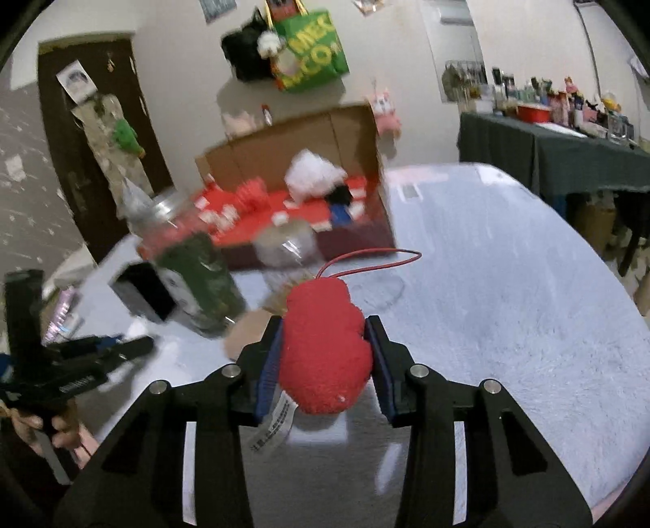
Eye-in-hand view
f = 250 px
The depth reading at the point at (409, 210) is 30.2 cm.
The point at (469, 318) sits 15.4 cm from the camera.
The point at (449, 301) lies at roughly 17.3 cm from the camera.
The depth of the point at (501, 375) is 11.1 cm.
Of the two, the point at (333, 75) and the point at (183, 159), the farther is the point at (183, 159).
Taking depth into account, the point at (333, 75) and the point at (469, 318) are 113.9 cm apart.
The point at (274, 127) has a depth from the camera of 41.8 cm.
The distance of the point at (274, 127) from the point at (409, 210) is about 29.7 cm.
